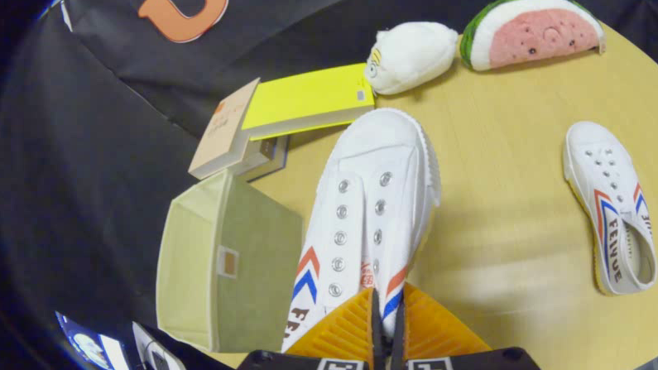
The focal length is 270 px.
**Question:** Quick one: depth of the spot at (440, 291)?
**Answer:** approx. 265 mm

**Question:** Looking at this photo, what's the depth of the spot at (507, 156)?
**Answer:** approx. 297 mm

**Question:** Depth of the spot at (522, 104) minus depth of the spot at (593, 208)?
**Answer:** approx. 142 mm

